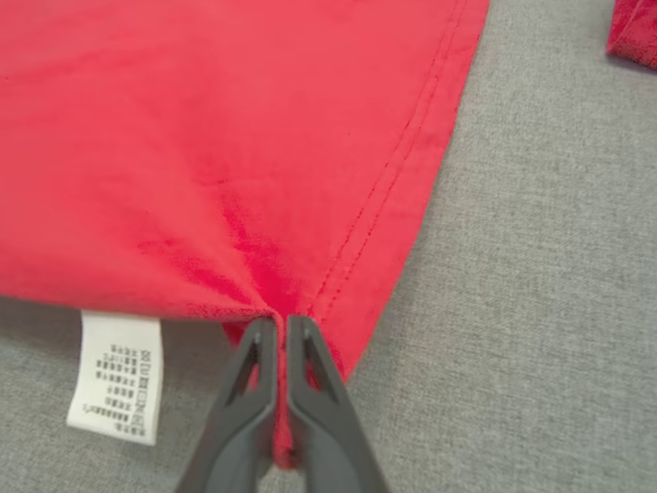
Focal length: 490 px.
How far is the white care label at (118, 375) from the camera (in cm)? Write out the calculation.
Actual size ≈ 3.0 cm
Edges: (110, 436), (127, 316)
Size in pixels = sqrt((127 - 110)^2 + (436 - 316)^2) = 121 px
Depth = focal length * actual size / size in pixels = 490 * 3.0 / 121 = 12.1 cm
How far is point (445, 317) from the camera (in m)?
0.151
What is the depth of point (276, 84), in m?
0.225
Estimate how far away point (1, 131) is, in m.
0.225
